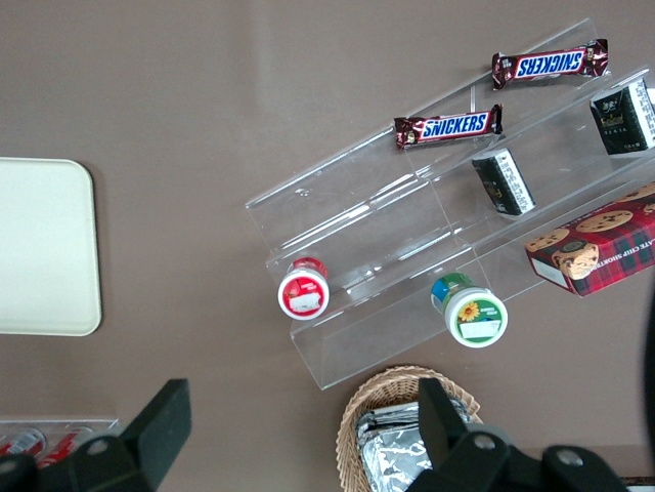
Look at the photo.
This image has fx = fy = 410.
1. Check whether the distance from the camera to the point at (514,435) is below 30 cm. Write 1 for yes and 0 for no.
0
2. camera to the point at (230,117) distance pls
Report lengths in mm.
That's 559 mm.
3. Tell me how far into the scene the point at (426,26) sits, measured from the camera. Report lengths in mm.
Looks like 542 mm.
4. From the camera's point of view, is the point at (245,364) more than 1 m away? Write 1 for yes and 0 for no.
0
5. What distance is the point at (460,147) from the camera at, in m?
That's 0.556 m.
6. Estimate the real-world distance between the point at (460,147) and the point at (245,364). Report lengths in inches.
That's roughly 17.5 in.
